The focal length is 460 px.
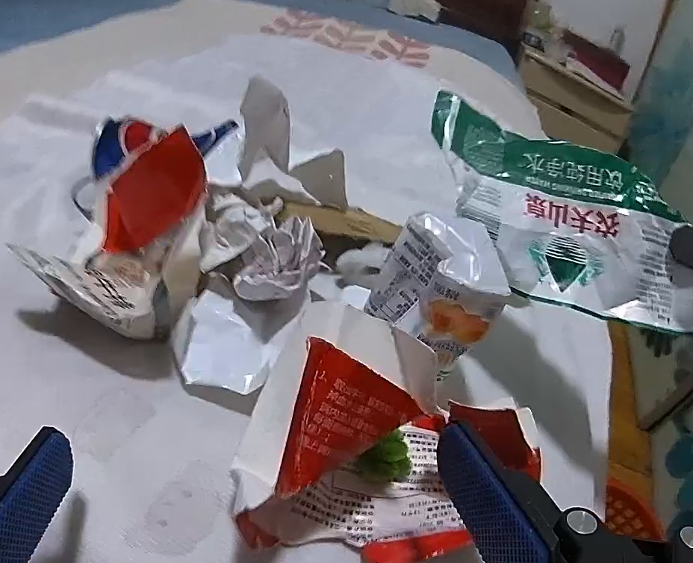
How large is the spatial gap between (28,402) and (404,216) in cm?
24.8

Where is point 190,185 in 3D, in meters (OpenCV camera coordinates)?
(-0.061, -0.039, 0.173)

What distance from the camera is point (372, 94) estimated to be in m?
0.58

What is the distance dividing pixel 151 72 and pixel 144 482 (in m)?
0.51

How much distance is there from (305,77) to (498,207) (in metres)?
0.47

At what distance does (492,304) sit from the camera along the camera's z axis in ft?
0.54

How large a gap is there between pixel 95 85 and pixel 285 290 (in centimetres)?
41.4

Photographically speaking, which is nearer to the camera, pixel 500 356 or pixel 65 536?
pixel 65 536

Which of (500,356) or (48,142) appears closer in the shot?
(500,356)

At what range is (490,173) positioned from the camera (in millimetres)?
198

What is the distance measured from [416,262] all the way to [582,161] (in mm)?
103

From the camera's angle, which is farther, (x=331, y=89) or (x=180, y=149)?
(x=331, y=89)

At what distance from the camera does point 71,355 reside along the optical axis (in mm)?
150

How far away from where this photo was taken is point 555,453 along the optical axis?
20.2cm

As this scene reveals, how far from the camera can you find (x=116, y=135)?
24.2 cm

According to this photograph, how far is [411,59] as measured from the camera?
2.658 feet

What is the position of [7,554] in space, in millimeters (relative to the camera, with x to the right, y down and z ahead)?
(-60, 51, 57)

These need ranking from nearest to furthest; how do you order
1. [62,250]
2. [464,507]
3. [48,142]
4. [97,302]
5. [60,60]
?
[464,507] → [97,302] → [62,250] → [48,142] → [60,60]

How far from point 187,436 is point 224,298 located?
2.31 inches

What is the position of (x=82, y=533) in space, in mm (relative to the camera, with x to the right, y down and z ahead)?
(-76, 76, 106)

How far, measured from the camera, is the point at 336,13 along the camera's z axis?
1.14 metres

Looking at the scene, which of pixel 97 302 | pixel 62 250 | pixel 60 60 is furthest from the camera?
pixel 60 60

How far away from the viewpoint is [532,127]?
734 mm
